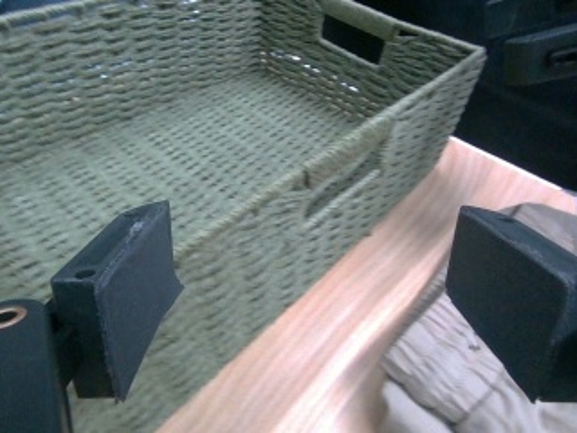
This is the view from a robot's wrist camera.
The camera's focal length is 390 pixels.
Question: Work out how far the garment seen at (442, 361) is from the camera's viewpoint.
Answer: ~20.5 cm

Question: Work out how far point (8, 67) is from the camera's viewpoint.
Answer: ~28.7 cm

Question: Work out how far point (242, 150) is from the camera's viewpoint.
Answer: ~38.3 cm

Question: Work out how far point (199, 275) is from the camera's viewpoint.
Answer: ~16.6 cm

Question: Work out how far point (384, 325) is from the camera's viewpoint.
Answer: ~27.0 cm

Question: Work out how far point (285, 289) is from the camera's viewpoint.
Answer: ~24.9 cm

